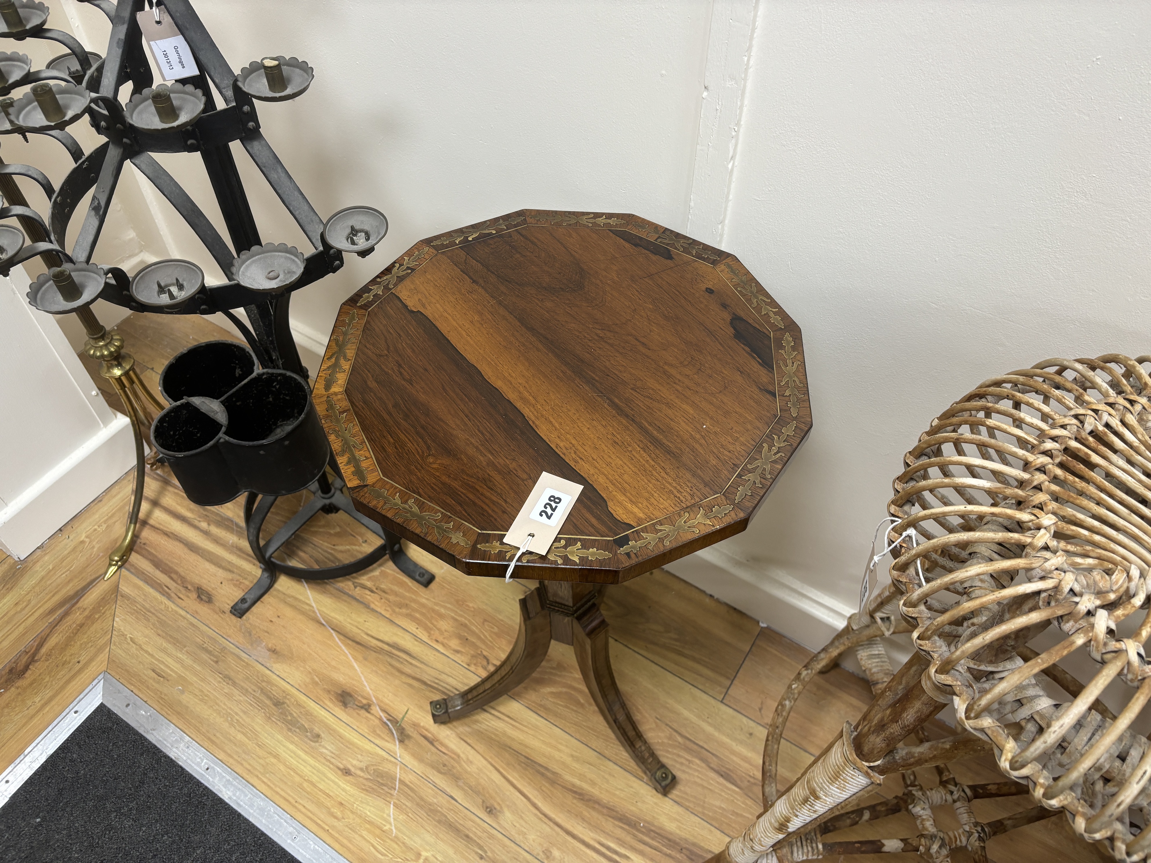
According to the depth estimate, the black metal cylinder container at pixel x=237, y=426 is 1.2 m from the camera.
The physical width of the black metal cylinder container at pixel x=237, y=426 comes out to 0.2 m.
